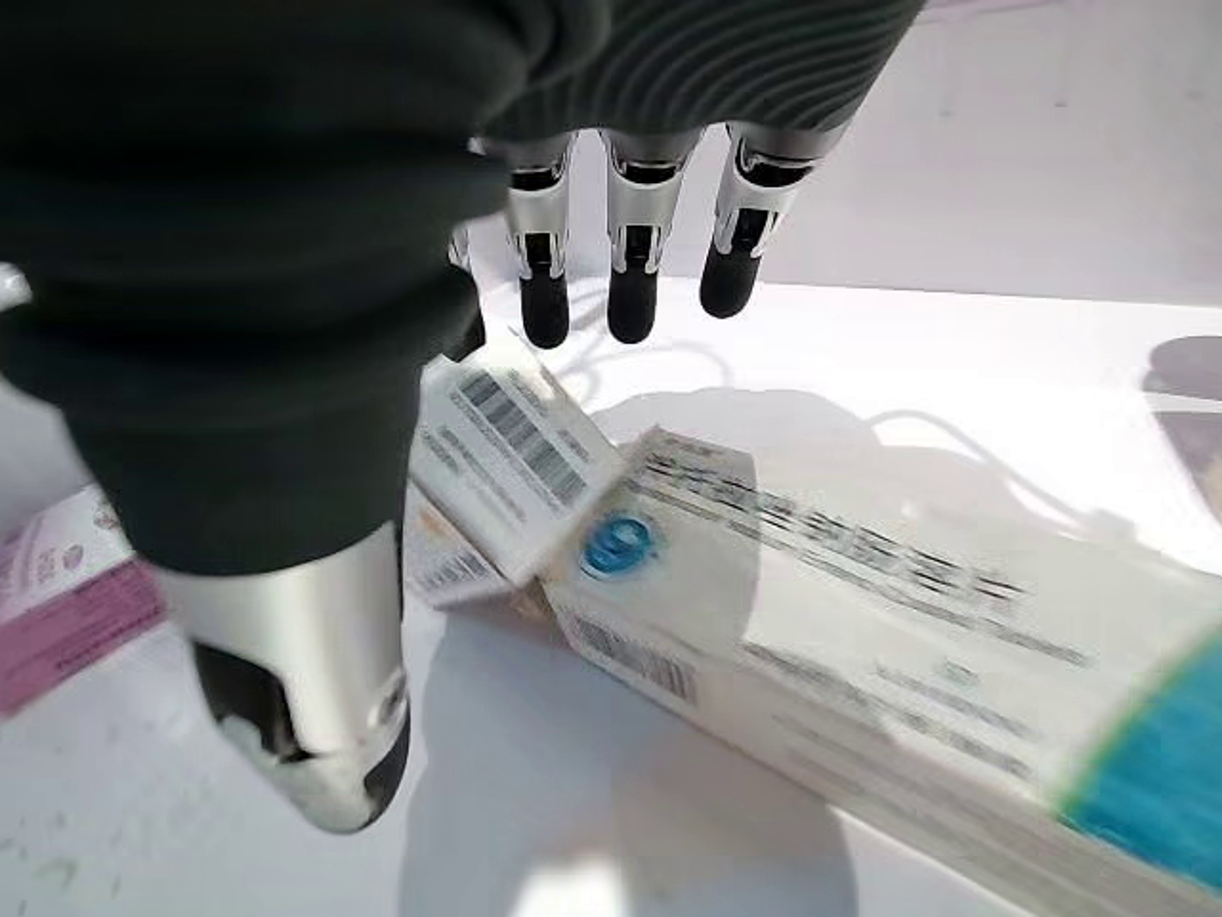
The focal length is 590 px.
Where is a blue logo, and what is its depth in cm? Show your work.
Location: (621, 543)
Opposite edges: (585, 546), (653, 546)
Span in the image = 653 − 585 = 68 px
True span ≈ 1.5 cm
Distance = focal length × true span / span in the image = 590 × 1.5 / 68 = 13.0 cm
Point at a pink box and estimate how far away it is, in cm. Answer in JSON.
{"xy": [79, 597], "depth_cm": 17.5}
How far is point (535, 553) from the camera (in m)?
0.126
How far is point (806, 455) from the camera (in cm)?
17.7
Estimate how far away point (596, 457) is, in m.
0.134
